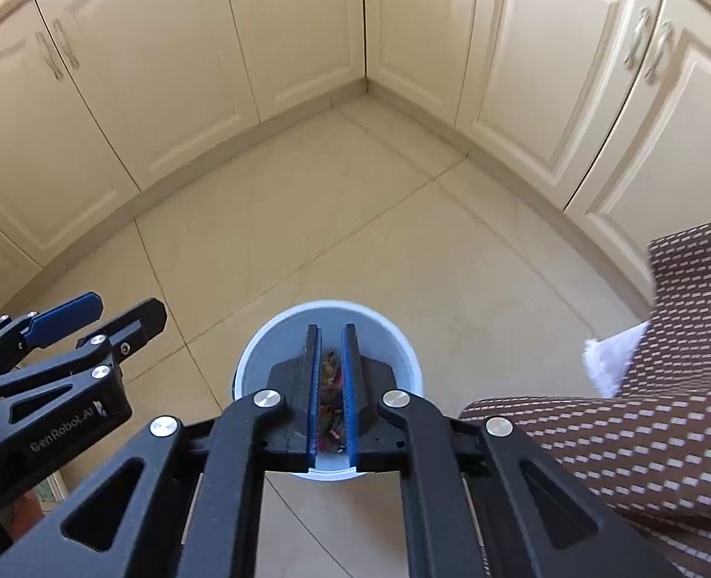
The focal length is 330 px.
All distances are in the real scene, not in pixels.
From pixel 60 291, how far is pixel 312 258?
2.735 feet

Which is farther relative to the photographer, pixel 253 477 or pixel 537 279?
pixel 537 279

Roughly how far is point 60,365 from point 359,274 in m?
0.712

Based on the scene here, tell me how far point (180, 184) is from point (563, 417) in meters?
1.066

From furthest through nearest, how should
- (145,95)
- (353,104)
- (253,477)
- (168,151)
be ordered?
(353,104), (168,151), (145,95), (253,477)

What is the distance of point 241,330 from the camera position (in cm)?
72.0

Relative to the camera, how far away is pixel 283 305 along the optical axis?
2.453 feet

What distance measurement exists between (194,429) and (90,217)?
1.004 metres

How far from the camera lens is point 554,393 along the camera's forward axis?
642 millimetres

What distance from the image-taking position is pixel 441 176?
91.5 cm

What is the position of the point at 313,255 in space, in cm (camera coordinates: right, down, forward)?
(-10.2, -8.2, 80.5)

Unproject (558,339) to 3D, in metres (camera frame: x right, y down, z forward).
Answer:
(0.494, 0.135, 0.696)

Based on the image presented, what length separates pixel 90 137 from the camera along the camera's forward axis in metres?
0.568

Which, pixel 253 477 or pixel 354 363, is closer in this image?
pixel 253 477

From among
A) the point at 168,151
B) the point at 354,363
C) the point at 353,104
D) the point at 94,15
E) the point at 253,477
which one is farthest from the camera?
the point at 353,104

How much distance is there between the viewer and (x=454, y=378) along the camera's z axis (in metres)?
0.672

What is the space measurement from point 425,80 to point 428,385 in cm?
84.3

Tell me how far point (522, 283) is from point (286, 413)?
2.663ft

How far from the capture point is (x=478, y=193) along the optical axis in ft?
2.904

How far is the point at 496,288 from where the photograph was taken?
0.758 metres

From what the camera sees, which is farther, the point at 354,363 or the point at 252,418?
the point at 354,363

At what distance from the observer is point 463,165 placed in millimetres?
936

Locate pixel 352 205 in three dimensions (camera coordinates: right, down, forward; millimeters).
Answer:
(-7, -222, 870)
